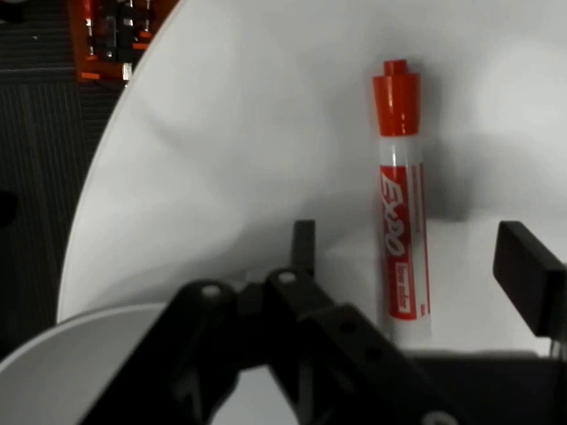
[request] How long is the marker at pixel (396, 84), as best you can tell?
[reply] 121 mm.
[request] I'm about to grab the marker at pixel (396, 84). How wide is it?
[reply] 17 mm.
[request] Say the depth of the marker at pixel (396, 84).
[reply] 179 mm.
